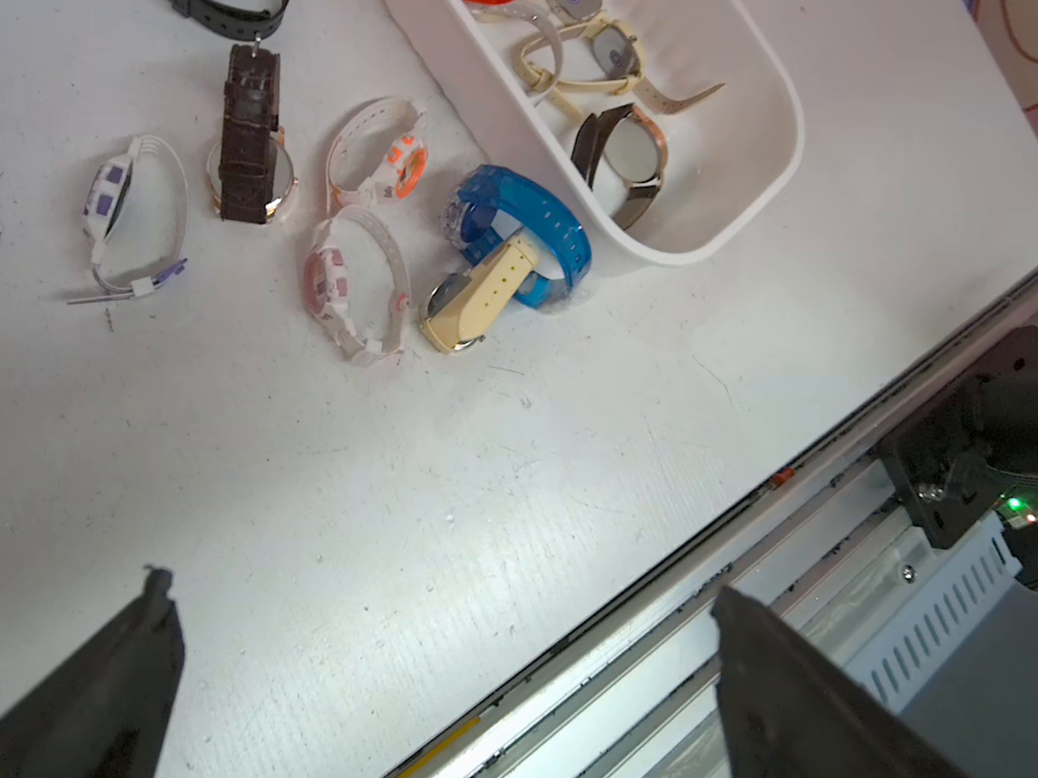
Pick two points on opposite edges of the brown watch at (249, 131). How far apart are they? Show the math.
Actual span ≈ 7.0 cm
Edges: (244, 221), (255, 46)
Span in pixels = √((255 - 244)² + (221 - 46)²) = 175 px
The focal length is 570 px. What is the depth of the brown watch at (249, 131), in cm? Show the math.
Distance from the camera = focal length × actual span / span in pixels = 570 × 7.0 / 175 = 22.8 cm
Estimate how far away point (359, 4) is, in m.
0.32
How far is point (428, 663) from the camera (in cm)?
25.6
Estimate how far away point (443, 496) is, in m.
0.28
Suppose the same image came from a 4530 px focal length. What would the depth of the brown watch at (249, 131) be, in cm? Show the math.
Distance from the camera = focal length × actual span / span in pixels = 4530 × 7.0 / 175 = 181.2 cm
